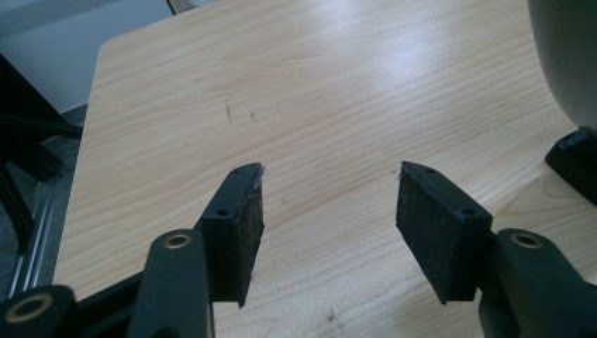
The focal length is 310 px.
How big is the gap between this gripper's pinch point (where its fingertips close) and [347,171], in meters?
0.107

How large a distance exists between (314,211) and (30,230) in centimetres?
134.8

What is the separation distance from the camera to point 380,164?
0.216 meters

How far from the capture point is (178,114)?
0.301 metres

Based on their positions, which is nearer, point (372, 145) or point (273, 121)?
point (372, 145)

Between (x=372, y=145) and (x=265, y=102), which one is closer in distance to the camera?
(x=372, y=145)

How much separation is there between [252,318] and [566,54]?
0.600ft

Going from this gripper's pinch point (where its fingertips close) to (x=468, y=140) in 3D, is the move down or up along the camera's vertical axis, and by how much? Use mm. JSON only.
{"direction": "up", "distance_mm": 27}

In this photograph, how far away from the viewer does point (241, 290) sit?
3.11 inches

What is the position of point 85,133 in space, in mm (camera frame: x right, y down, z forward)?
(-221, -37, 313)

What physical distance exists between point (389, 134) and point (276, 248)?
4.67 inches

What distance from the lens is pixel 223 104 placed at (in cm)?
29.6

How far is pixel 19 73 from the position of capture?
100.4 cm

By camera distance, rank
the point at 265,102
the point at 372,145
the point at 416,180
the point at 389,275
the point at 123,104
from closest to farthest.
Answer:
the point at 416,180 < the point at 389,275 < the point at 372,145 < the point at 265,102 < the point at 123,104

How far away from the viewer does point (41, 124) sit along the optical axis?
1099 millimetres

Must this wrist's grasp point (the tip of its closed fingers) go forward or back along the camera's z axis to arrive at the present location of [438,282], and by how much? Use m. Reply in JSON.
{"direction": "back", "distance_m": 0.033}

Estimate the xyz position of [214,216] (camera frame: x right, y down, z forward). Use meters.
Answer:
(-0.020, 0.012, 0.074)

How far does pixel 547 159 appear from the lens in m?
0.189

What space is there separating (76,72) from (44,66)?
0.105 meters

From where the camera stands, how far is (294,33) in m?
0.356

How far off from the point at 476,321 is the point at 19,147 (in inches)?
59.43

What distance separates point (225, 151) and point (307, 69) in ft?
0.396

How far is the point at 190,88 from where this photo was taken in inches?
12.87

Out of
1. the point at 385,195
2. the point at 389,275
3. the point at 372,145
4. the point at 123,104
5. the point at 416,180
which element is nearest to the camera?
the point at 416,180

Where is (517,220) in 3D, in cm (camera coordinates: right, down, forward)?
(12.4, 2.9, 17.2)

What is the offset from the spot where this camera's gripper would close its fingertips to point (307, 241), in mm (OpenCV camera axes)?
(-4, 38, 76)
